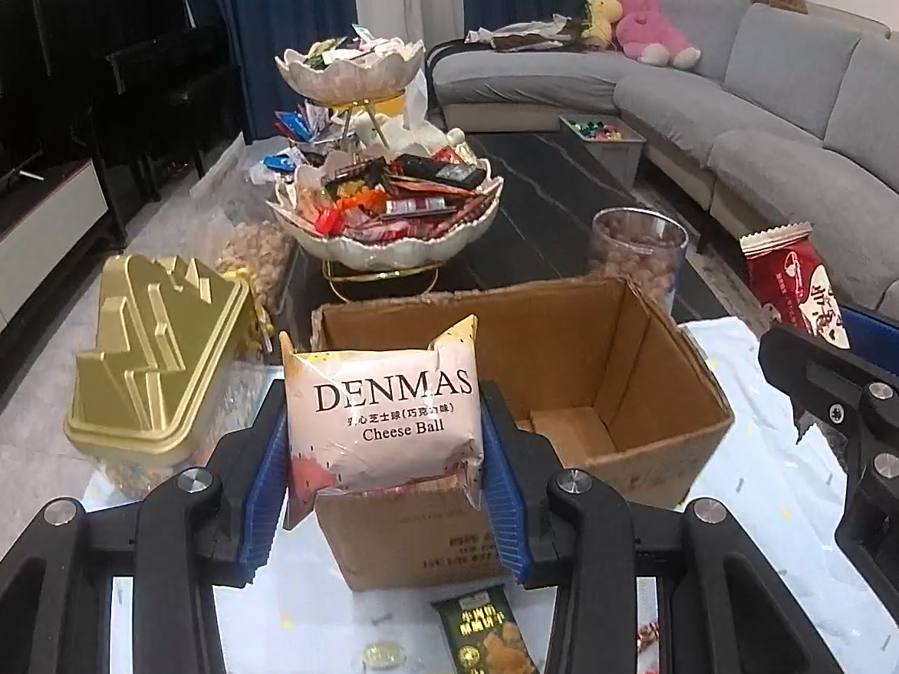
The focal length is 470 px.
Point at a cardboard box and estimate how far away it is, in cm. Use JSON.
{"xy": [591, 366], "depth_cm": 36.0}
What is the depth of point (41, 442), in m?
0.879
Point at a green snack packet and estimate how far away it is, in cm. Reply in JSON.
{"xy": [493, 663], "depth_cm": 21.9}
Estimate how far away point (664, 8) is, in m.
1.979
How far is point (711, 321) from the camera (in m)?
0.461
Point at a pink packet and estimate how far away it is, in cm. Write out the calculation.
Pixel: (370, 417)
Opposite edges: (288, 430), (480, 413)
Span in the image = √((480 − 288)² + (430 − 413)²) = 193 px
True span ≈ 4.2 cm
Depth = focal length × true span ÷ span in the image = 470 × 4.2 ÷ 193 = 10.2 cm
